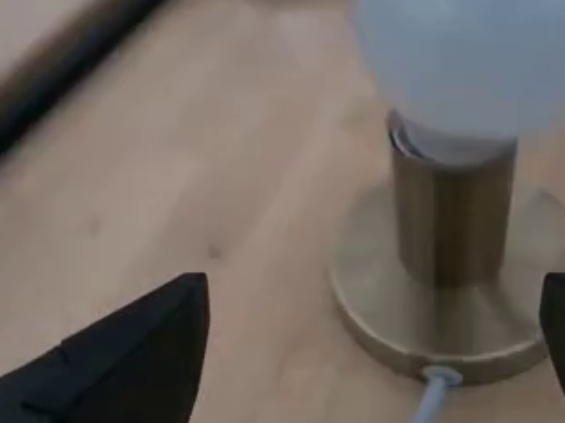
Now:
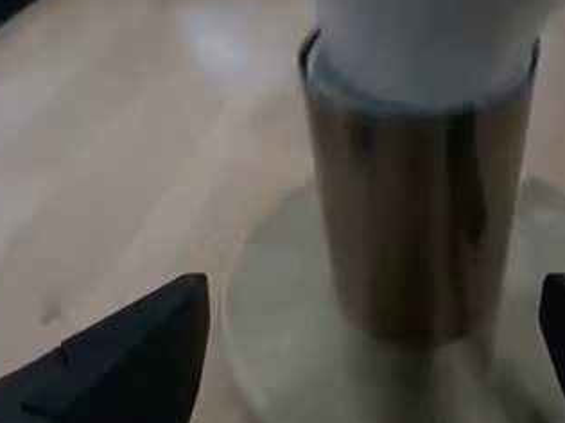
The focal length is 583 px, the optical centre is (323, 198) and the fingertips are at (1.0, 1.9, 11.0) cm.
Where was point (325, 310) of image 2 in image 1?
[395, 264]
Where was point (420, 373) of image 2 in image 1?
[447, 303]
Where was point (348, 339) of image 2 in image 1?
[406, 283]
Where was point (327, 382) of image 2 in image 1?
[392, 305]
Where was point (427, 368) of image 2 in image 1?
[453, 300]
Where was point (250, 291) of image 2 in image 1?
[346, 251]
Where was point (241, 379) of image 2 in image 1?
[342, 300]
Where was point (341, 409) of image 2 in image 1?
[401, 320]
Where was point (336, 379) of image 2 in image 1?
[397, 304]
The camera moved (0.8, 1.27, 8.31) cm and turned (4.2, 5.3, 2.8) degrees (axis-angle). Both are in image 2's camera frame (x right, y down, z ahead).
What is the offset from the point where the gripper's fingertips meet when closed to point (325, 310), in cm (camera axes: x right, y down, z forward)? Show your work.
In image 1: (395, 264)
Lens distortion: small
Without the rotation = (395, 264) rotated by (-4.2, -5.3, -2.8) degrees = (345, 305)
Shift in x = 345 - 325 = 20 px
Pixels from centre = 345 - 323 = 22 px
Depth = (focal length × move right - pixels from centre × move ahead) / shift = (583 × 0.8 - 22 × 8.31) / 20 = (466.4 - 182.82) / 20 = 283.58 / 20 = 14.2 cm
Right of the camera = (x - centre x) × depth / focal length = (325 - 323) × 14.2 / 583 = 0.0 cm
Down from the camera = (y - centre y) × depth / focal length = (310 - 198) × 14.2 / 583 = 2.7 cm
Offset = (right, down, depth) - fingertips = (0.0, 2.7, 14.2) - (1.0, 1.9, 11.0) = (-1.0, 0.8, 3.2) cm
Is that point where the fingertips would close? no
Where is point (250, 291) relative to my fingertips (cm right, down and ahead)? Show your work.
In image 1: (346, 251)
Lens distortion: small
Without the rotation = (346, 251) rotated by (-4.2, -5.3, -2.8) degrees = (296, 295)
Shift in x = 296 - 250 = 46 px
Pixels from centre = 296 - 323 = -27 px
Depth = (focal length × move right - pixels from centre × move ahead) / shift = (583 × 0.8 - (-27) × 8.31) / 46 = (466.4 - (-224.37)) / 46 = 690.77 / 46 = 15.0 cm
Right of the camera = (x - centre x) × depth / focal length = (250 - 323) × 15.0 / 583 = -1.9 cm
Down from the camera = (y - centre y) × depth / focal length = (291 - 198) × 15.0 / 583 = 2.4 cm
Offset = (right, down, depth) - fingertips = (-1.9, 2.4, 15.0) - (1.0, 1.9, 11.0) = (-2.9, 0.5, 4.0) cm
Is that point where the fingertips would close? no
